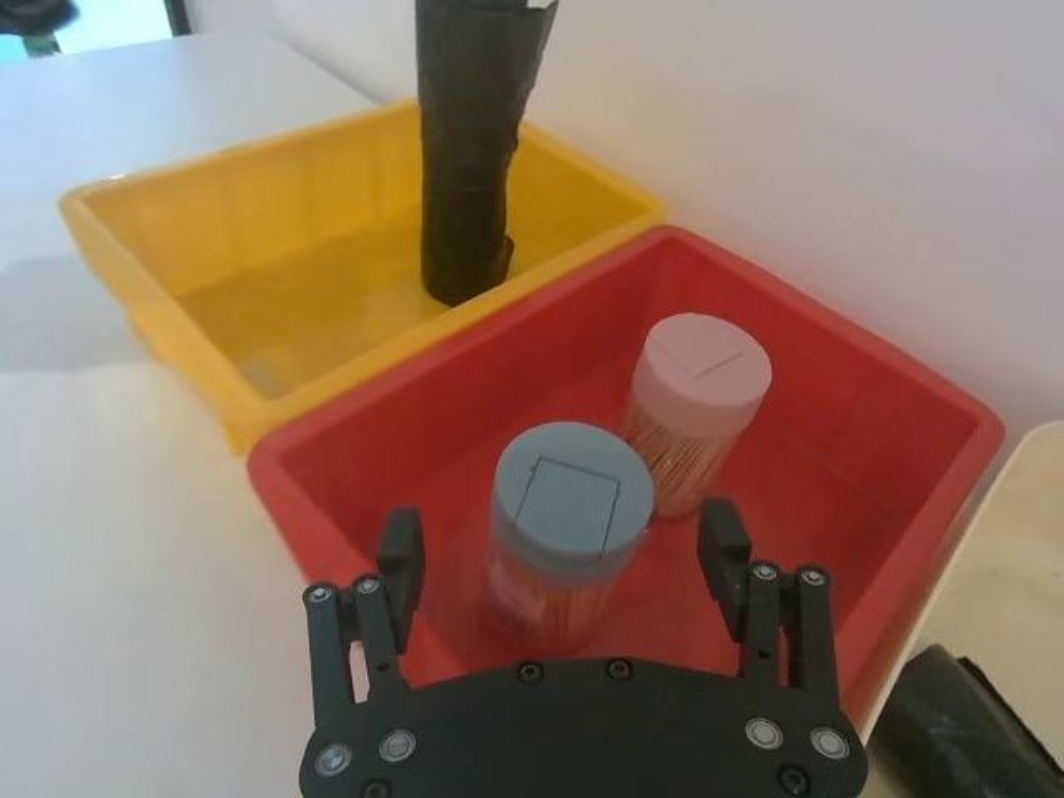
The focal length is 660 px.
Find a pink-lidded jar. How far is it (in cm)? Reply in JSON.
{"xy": [697, 408], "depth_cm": 23.5}
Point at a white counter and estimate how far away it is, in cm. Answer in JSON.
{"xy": [152, 551], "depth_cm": 25.8}
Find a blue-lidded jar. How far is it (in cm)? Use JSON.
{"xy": [569, 532], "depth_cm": 18.8}
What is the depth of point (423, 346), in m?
0.251
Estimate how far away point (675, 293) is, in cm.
33.7
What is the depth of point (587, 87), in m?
0.383
